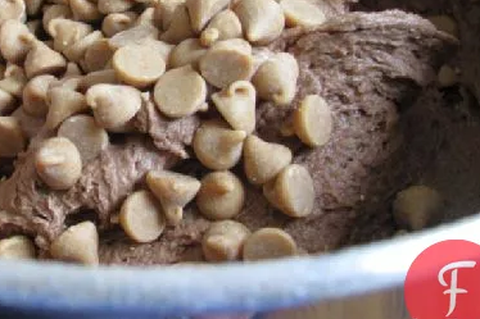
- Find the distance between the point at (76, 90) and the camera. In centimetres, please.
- 28.2 centimetres
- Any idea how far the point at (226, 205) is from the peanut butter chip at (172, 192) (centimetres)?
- 1.4 centimetres
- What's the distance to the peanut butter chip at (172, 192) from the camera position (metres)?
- 0.262 metres
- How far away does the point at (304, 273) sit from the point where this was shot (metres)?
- 0.178 metres
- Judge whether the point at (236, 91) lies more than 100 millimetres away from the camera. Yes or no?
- yes
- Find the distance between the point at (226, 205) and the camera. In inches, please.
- 10.6 inches
